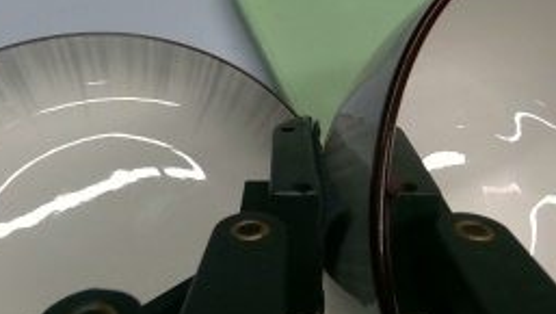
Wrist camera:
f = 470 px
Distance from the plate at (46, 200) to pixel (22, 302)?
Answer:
Straight line: 0.038 meters.
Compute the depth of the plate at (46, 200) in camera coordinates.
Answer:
About 0.188 meters from the camera.
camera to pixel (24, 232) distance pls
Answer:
It's 0.183 meters away.
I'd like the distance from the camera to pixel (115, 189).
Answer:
Around 0.194 meters.
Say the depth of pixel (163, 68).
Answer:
Its depth is about 0.199 meters.
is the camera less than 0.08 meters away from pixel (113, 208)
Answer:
Nope
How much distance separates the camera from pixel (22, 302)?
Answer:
Depth: 0.176 meters.
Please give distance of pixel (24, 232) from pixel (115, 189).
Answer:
Around 0.036 meters, point to point.
